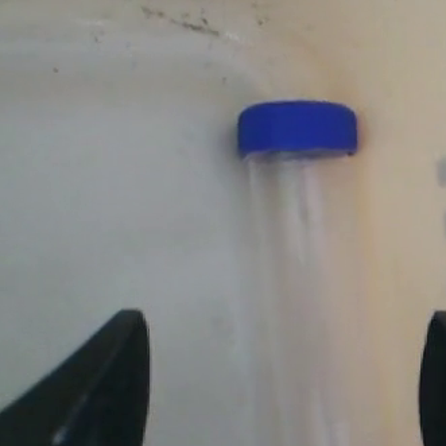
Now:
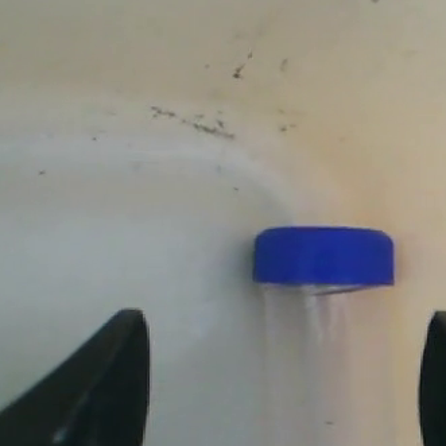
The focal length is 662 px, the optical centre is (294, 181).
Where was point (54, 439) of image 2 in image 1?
on the gripper
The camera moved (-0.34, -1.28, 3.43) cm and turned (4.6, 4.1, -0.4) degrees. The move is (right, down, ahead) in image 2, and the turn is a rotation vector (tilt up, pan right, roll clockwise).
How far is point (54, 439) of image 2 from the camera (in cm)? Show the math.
Same point in image 1: it moves with the camera, so can't triangulate
Depth ≈ 7.5 cm
